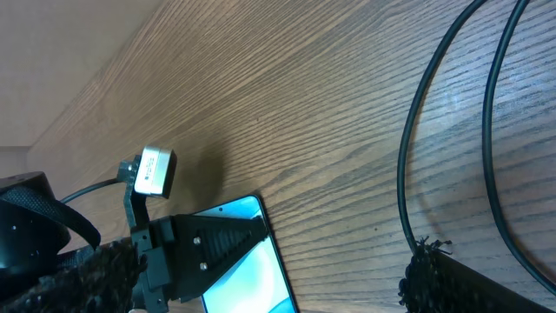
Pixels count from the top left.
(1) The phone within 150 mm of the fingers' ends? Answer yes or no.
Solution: no
